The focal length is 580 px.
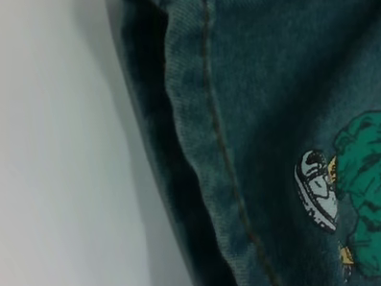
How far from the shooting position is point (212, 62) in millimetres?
188

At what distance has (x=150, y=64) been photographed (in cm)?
17.9

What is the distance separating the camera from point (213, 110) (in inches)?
7.26

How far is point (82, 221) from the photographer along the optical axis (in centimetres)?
16.2

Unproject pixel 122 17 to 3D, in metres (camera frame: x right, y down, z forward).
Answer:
(-0.021, -0.038, 0.178)

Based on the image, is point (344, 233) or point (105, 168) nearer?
point (105, 168)

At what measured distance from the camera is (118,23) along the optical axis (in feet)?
0.580

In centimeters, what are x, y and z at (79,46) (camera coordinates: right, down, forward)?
(-3.2, -2.8, 17.0)

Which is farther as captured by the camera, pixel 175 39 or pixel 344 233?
pixel 344 233

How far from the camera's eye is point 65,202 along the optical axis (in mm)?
160

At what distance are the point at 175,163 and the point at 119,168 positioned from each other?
0.019 metres

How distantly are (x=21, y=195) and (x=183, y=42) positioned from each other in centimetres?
6.5

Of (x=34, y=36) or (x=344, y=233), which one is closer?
(x=34, y=36)

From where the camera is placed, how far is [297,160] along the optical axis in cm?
19.9

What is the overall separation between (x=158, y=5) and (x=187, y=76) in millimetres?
23

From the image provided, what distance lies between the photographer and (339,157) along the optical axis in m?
0.214

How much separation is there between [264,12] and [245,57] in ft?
0.059
